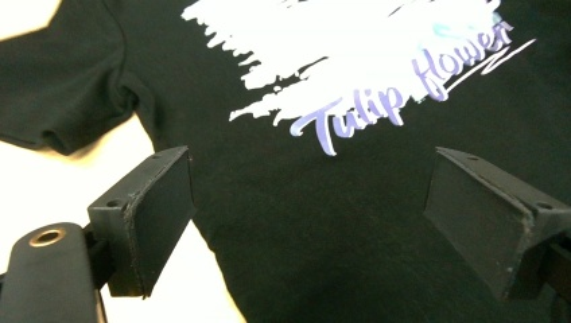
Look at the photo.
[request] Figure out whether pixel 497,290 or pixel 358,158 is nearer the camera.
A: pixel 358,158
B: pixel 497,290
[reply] B
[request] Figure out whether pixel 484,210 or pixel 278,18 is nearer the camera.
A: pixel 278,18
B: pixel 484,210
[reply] B
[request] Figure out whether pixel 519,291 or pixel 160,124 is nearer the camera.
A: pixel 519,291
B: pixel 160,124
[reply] A
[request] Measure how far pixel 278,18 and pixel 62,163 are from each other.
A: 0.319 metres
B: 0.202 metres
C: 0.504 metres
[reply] B
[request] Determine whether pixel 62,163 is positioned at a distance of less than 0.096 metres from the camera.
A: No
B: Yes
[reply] A
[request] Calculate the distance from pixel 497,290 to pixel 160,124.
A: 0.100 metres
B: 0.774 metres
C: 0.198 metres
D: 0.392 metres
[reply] C
